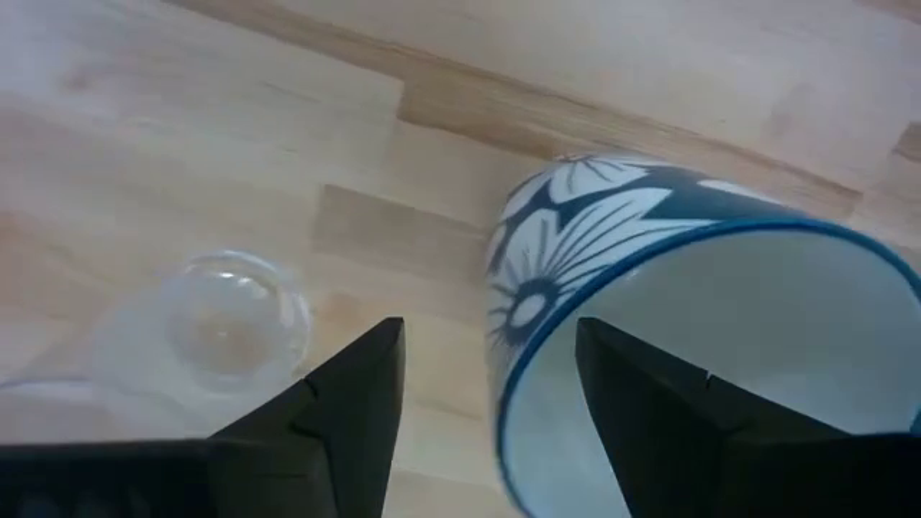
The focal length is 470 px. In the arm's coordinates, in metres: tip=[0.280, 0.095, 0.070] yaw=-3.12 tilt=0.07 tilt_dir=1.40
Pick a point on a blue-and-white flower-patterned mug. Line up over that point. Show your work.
Blue-and-white flower-patterned mug: pixel (638, 243)
Where the gripper would land: (503, 334)
Gap right in the picture ≈ 0.022 m
Gap up in the picture ≈ 0.031 m
Picture right, in the arm's axes = (cos(yaw), sin(yaw)) = (cos(-3.12), sin(-3.12)) = (-1.000, -0.022)
Picture up, in the arm's axes = (-sin(yaw), cos(yaw)) = (0.022, -1.000)
Move = gap right × picture right + gap up × picture up = 0.022 × (-1.000, -0.022) + 0.031 × (0.022, -1.000) = (-0.021, -0.031) m
New position = tip + move = (0.280, 0.095) + (-0.021, -0.031) = (0.259, 0.064) m
Distance to move = √((-0.021)² + (-0.031)²) = 0.037 m
Lined up before the move (within 0.02 m)? 0.037 ≥ 0.02, so no
